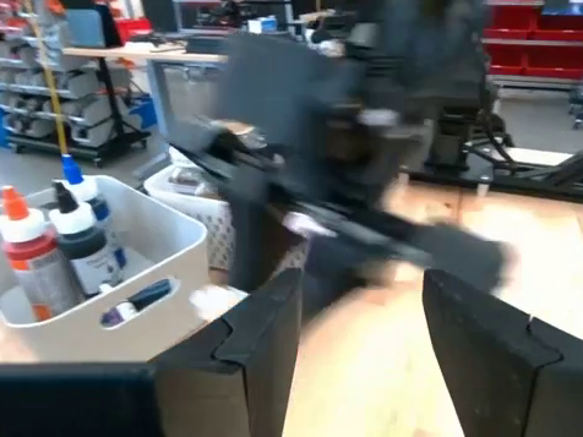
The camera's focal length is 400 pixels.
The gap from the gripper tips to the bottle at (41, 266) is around 31 centimeters.
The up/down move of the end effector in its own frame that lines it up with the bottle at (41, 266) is 8 centimeters down.
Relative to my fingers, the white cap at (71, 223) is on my left.
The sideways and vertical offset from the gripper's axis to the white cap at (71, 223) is 21 centimeters to the left and 5 centimeters down.
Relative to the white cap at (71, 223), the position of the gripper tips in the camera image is lower.
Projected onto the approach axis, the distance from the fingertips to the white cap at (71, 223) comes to 19 centimeters.
